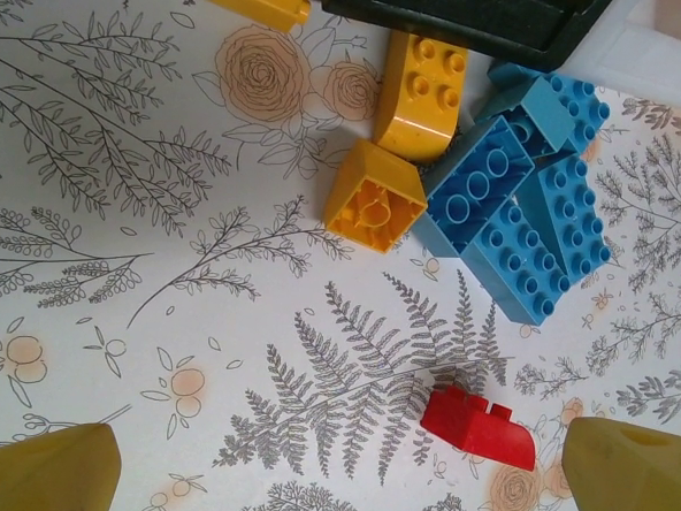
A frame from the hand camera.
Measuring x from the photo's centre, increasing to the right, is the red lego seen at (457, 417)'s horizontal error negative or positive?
Positive
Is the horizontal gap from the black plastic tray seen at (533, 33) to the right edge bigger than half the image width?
No
